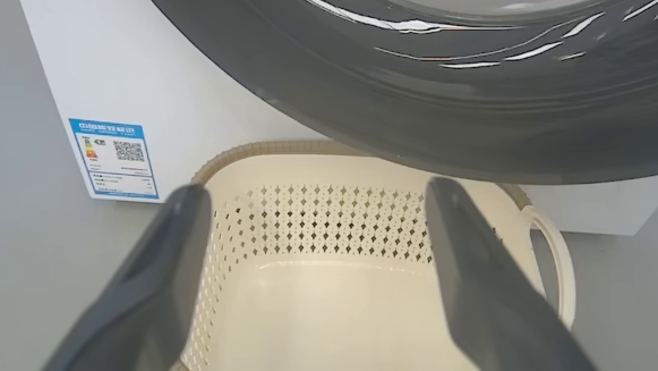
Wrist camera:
### How far apart, point to point, are point column 10, row 262 and the basket near column 335, row 315 in cm?
31.4 centimeters

### Measure the straight-line distance from point column 379, row 272 to point column 264, row 258. I need it in cm.
11.5 centimeters

### is the basket near column 335, row 315 closer than 80 centimeters to the camera
Reply YES or NO.
YES

### distance from camera to point column 26, row 351 in cm?
49.5 centimeters

